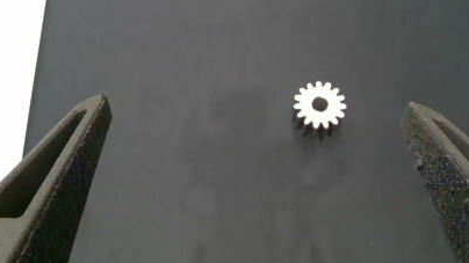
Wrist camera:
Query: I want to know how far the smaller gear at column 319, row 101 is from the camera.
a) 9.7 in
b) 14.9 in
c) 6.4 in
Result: b
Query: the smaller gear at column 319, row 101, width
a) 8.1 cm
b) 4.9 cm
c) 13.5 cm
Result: b
